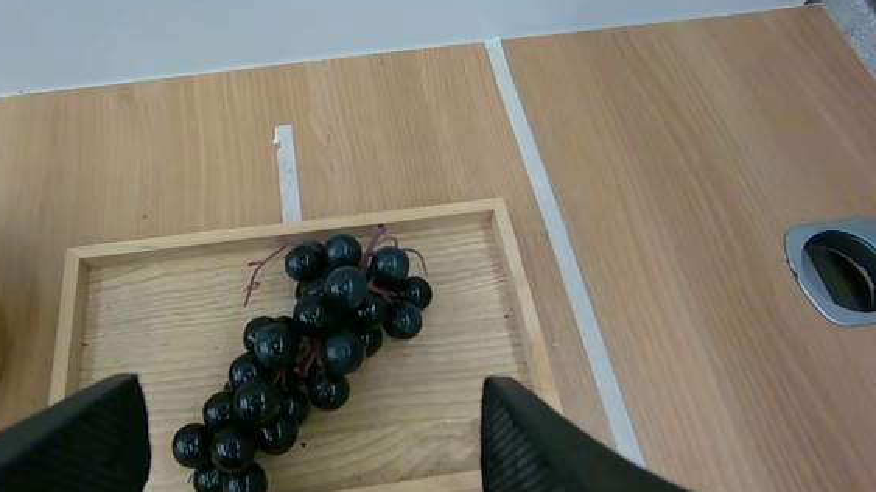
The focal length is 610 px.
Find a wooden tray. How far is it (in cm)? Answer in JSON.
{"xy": [151, 307], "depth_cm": 34.9}
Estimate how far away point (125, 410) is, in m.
0.11
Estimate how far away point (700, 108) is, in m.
0.43
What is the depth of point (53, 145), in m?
0.41
